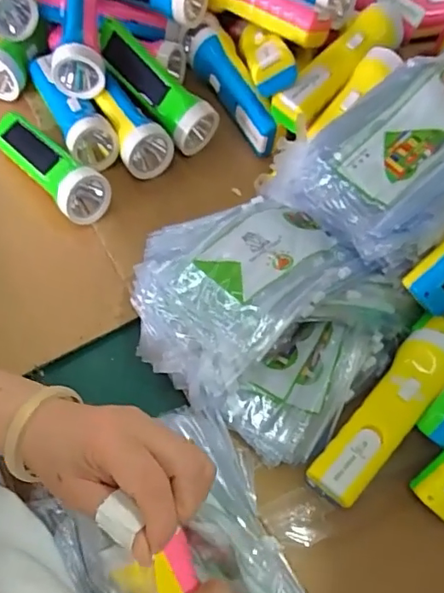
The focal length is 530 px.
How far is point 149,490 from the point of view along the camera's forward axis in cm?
24.7

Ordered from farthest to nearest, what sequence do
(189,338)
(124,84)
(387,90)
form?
(124,84) > (387,90) > (189,338)

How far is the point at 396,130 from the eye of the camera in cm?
49.4

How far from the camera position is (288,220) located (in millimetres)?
499

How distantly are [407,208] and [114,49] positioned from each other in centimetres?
36.9

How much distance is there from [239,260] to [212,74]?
28.6cm

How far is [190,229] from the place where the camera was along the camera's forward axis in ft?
1.70

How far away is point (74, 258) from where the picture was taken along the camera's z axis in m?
0.57

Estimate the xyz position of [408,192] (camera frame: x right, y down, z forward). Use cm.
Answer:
(15.1, -7.8, 46.4)

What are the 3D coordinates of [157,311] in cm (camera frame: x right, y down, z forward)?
(-5.7, 1.6, 46.3)

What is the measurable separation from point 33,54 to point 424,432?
24.27 inches

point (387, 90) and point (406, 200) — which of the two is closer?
point (406, 200)

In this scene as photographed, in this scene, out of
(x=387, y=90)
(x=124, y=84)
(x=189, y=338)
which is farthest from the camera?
(x=124, y=84)

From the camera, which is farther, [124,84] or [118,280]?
[124,84]

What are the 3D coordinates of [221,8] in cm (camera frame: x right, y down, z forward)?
(-0.4, -31.5, 68.1)

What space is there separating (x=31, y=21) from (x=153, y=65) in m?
0.16

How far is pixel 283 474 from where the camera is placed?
422 millimetres

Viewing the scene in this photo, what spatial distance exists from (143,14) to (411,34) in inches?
12.34

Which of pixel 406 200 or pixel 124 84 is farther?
pixel 124 84

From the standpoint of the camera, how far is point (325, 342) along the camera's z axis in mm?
453

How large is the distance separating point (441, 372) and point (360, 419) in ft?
0.25

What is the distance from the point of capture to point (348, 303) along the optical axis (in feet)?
1.46

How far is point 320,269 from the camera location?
450 mm
